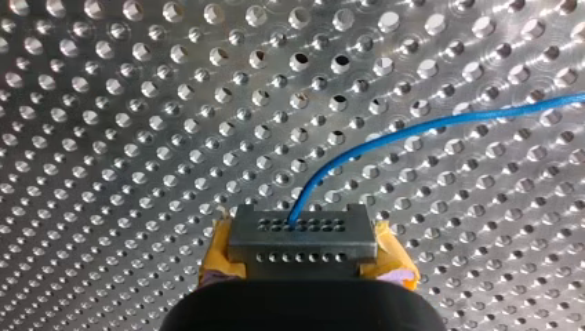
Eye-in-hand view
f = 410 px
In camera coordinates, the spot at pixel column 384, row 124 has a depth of 21.2 centimetres.
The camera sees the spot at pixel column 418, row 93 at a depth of 20.0 centimetres.
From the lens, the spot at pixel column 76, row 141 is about 24.9 centimetres away.
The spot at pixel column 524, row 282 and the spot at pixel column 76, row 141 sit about 28.6 centimetres from each other.
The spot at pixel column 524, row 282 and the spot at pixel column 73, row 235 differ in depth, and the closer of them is the spot at pixel column 524, row 282.
